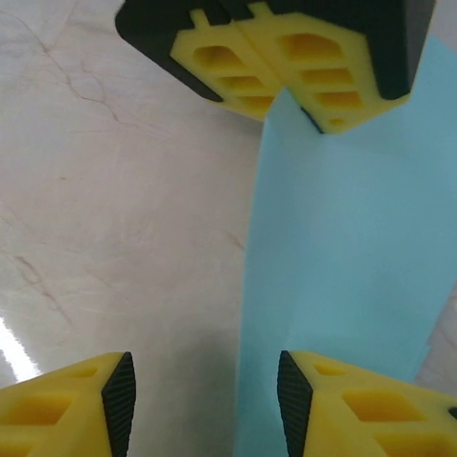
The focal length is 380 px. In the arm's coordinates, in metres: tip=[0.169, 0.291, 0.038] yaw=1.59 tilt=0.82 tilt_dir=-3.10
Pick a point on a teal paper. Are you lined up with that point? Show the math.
Teal paper: at (368, 214)
Spot straight below the gripper: (208, 370)
Gap right in the image ≈ 0.059 m
Gap up in the image ≈ 0.053 m
Image right, in the arm's axes = (cos(yaw), sin(yaw)) = (cos(1.59), sin(1.59)) = (-0.019, 1.000)
Image up, in the arm's axes = (-sin(yaw), cos(yaw)) = (-1.000, -0.019)
Move = gap right · image right + gap up · image up = 0.059 · (-0.019, 1.000) + 0.053 · (-1.000, -0.019) = (-0.054, 0.058) m
Target = tip + move = (0.169, 0.291) + (-0.054, 0.058) = (0.115, 0.349) m
Distance to move = √((-0.054)² + 0.058²) = 0.079 m
Lined up (within 0.02 m)? 0.079 ≥ 0.02, so no
